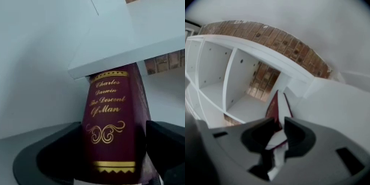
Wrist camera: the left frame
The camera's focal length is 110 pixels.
Q: What is the distance between the camera and the surface at (108, 147)?
(a) 0.033 metres
(b) 0.016 metres
(c) 0.069 metres
(d) 0.008 metres
A: (c) 0.069 metres
Q: What is the distance between the camera and the surface at (138, 55)?
(a) 0.089 metres
(b) 0.041 metres
(c) 0.416 metres
(d) 0.193 metres
A: (a) 0.089 metres
Q: What is the distance between the camera and the surface at (182, 78)?
(a) 0.303 metres
(b) 0.205 metres
A: (a) 0.303 metres
Q: What is the distance between the camera and the surface at (123, 109)?
(a) 0.038 metres
(b) 0.080 metres
(c) 0.018 metres
(d) 0.009 metres
A: (b) 0.080 metres
